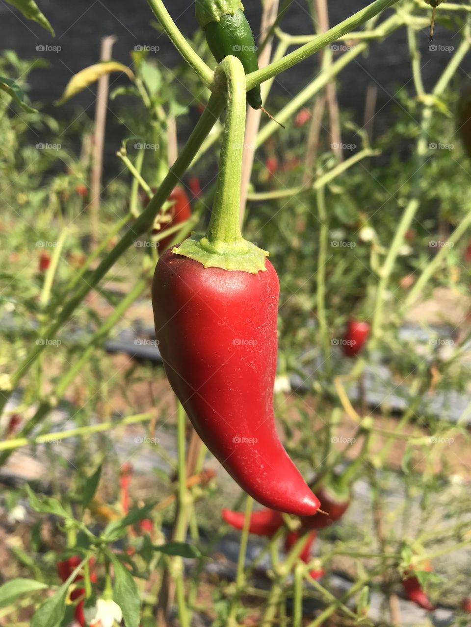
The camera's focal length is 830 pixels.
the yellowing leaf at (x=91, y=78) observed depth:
47.3 centimeters
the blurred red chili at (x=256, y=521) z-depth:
56.8 centimeters
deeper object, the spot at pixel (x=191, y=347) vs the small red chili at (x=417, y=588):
The small red chili at (x=417, y=588)
